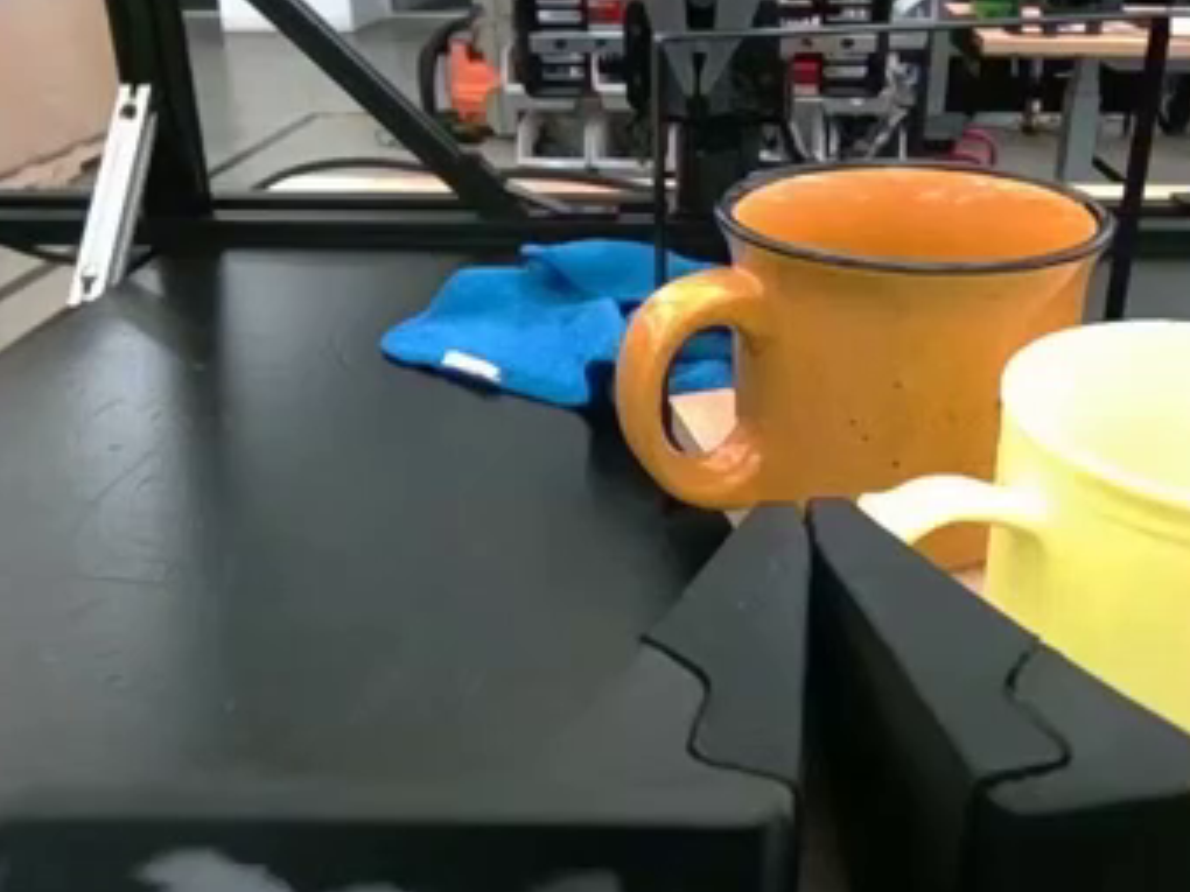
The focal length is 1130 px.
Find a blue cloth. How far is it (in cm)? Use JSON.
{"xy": [523, 327], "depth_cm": 58.5}
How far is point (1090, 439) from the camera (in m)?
0.217
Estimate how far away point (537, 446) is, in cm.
48.4
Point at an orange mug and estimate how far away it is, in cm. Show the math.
Location: (873, 260)
Edge pixels: (623, 347), (1081, 314)
Span in the image = sqrt((1081 - 623)**2 + (347 - 314)**2) = 459 px
Real span ~ 12.1 cm
Depth = focal length * real span / span in the image = 1130 * 12.1 / 459 = 29.8 cm
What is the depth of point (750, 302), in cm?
30.8
